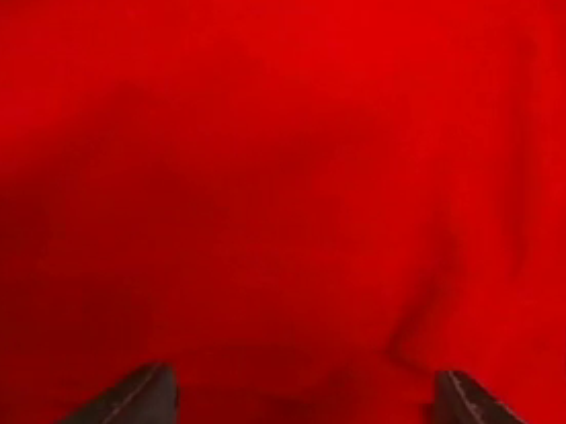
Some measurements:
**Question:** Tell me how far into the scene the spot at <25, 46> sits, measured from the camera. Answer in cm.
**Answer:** 16.0 cm

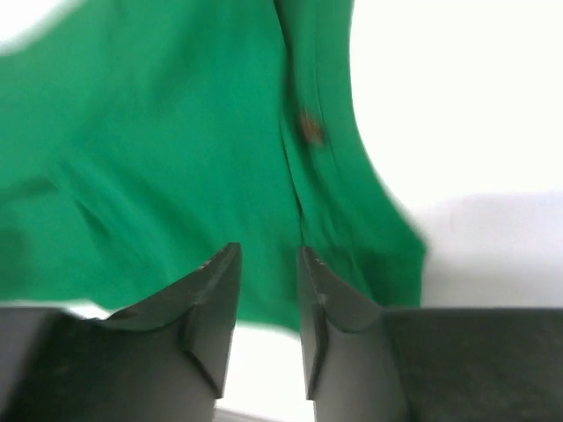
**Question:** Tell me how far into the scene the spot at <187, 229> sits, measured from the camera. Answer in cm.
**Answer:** 22.6 cm

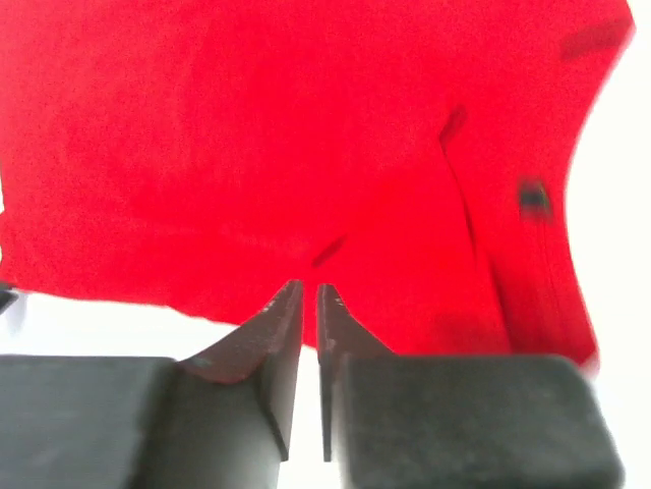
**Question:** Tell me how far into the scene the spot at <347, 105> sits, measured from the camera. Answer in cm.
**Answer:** 26.0 cm

